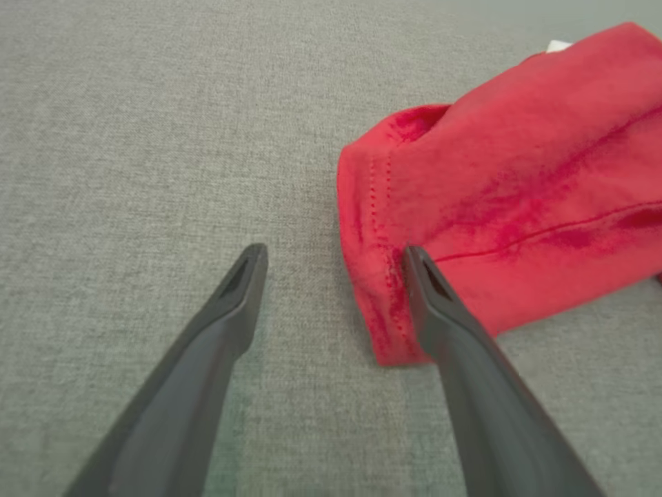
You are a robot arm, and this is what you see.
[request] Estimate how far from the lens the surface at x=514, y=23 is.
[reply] approximately 28.3 centimeters
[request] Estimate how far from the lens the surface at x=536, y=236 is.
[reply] approximately 11.7 centimeters
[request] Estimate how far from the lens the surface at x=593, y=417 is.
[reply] approximately 11.0 centimeters
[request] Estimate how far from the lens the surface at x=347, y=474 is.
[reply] approximately 9.3 centimeters
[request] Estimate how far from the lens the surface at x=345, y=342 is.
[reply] approximately 10.8 centimeters
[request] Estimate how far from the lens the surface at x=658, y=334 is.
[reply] approximately 12.8 centimeters
